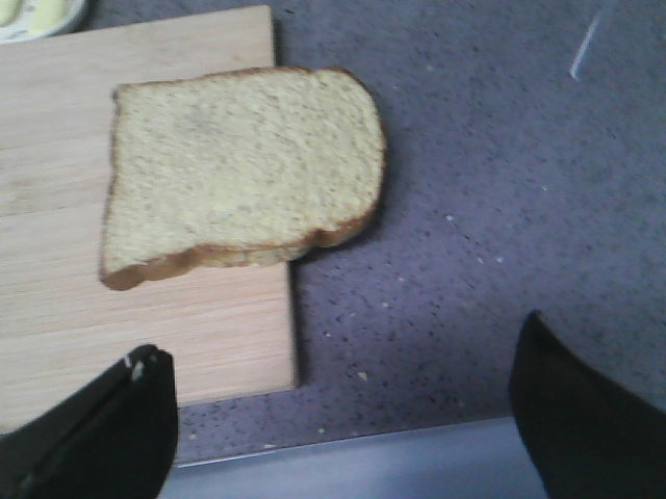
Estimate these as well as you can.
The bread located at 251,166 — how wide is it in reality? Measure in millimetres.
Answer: 138 millimetres
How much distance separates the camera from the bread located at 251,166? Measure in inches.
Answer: 10 inches
